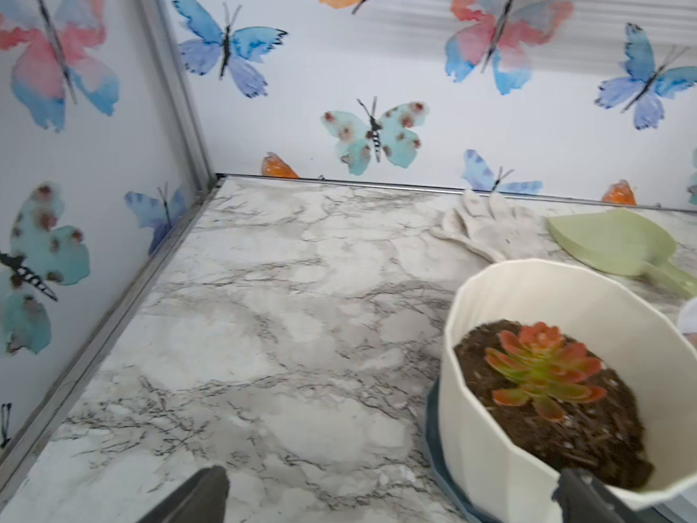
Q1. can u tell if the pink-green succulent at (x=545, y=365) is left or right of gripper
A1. From what I can see, right.

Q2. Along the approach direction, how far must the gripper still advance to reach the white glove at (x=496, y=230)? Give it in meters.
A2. It's 0.378 meters.

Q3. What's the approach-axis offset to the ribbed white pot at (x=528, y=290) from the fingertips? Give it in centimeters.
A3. Something like 16.1 centimeters.

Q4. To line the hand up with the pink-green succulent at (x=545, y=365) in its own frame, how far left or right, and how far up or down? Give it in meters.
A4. Move the gripper 0.089 meters right and 0.042 meters down.

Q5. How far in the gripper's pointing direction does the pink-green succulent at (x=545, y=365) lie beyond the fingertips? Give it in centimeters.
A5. Estimated 10.1 centimeters.

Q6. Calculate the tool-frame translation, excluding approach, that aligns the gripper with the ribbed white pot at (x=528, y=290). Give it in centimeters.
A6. To line the gripper up with the ribbed white pot at (x=528, y=290) in its own frame, it should move 9.8 centimeters right and 2.8 centimeters down.

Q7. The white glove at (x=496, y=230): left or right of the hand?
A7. I'm going with right.

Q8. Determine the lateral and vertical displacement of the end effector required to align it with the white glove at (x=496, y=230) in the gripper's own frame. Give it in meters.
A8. In the end effector's frame, pointing the fingers straight at the white glove at (x=496, y=230) calls for a shift of 0.137 meters right and 0.057 meters down.

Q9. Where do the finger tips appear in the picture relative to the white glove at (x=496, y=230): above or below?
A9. The finger tips appear below the white glove at (x=496, y=230) in the picture.

